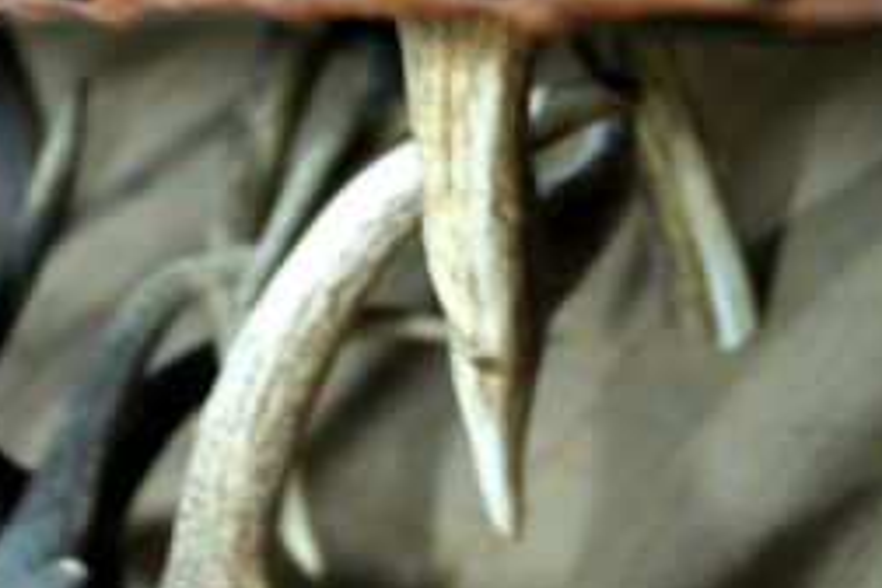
Is the pale white antler at 477,236 small enough across to fit a 0.062m opening?
yes

